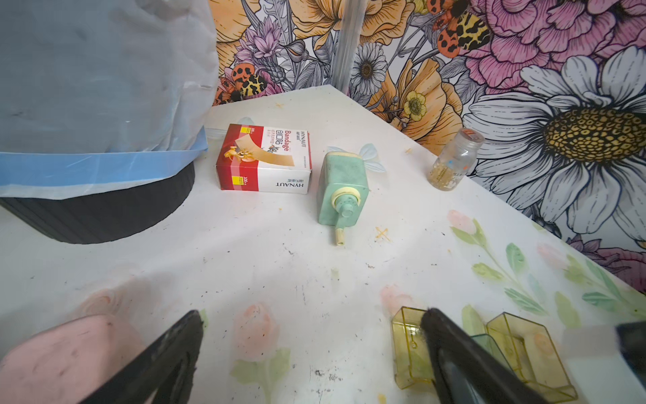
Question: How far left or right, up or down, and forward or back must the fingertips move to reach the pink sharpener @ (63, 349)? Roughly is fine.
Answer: left by 149 mm, down by 49 mm, forward by 19 mm

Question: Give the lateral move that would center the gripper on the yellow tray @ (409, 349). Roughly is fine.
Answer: right by 95 mm

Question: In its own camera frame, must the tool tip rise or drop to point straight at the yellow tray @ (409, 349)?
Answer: down

